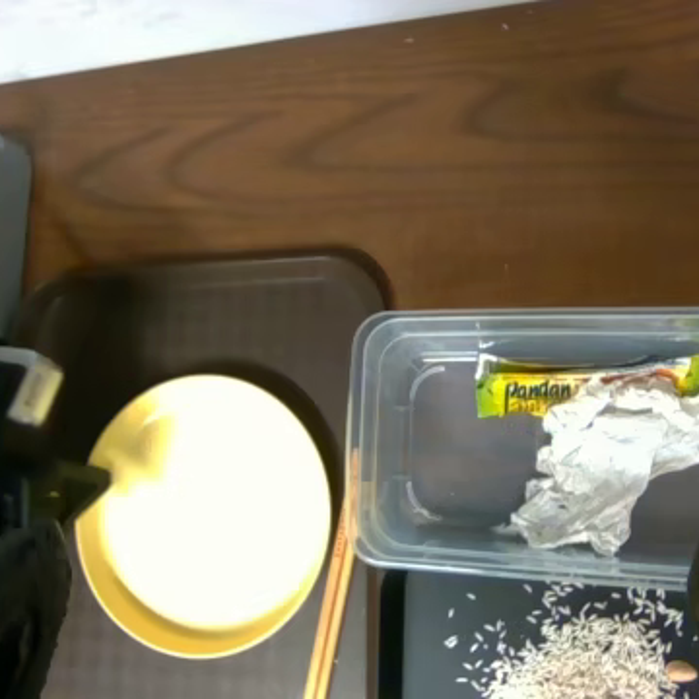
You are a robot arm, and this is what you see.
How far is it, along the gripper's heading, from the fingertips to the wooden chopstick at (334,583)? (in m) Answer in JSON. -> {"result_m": 0.239}
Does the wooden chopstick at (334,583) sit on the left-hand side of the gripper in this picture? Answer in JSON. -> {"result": true}
